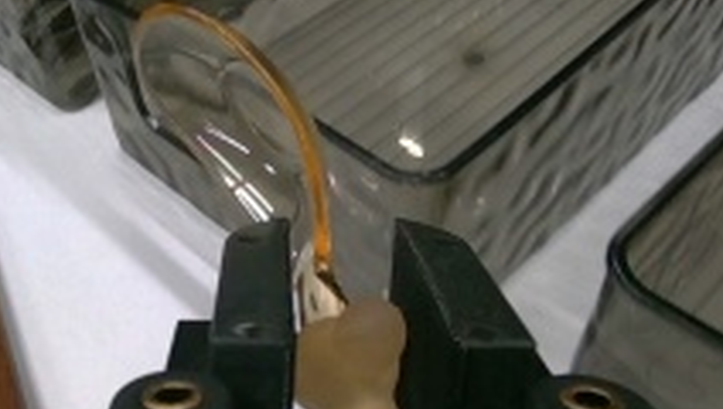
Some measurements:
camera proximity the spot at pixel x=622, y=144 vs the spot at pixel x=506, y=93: The spot at pixel x=622, y=144
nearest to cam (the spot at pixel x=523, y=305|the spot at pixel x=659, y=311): The spot at pixel x=659, y=311
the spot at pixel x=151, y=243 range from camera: 10 inches
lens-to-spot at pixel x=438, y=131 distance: 11 inches
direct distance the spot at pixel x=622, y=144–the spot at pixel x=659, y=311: 5 inches
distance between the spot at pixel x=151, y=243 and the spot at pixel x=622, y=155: 6 inches
